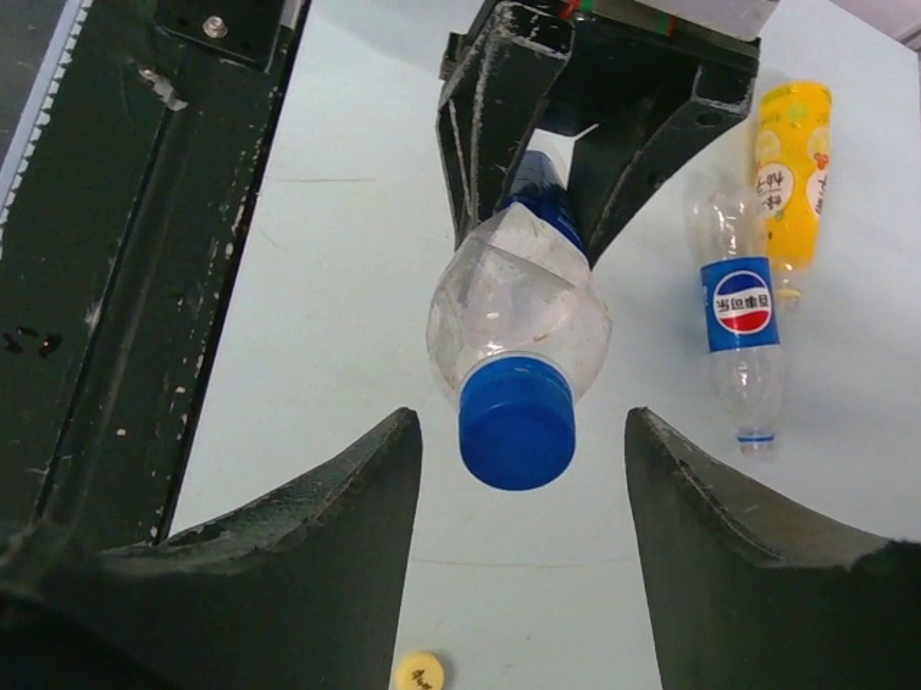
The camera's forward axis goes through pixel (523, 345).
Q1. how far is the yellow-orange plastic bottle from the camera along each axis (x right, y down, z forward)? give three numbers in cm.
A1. (25.1, -22.1, 56.9)

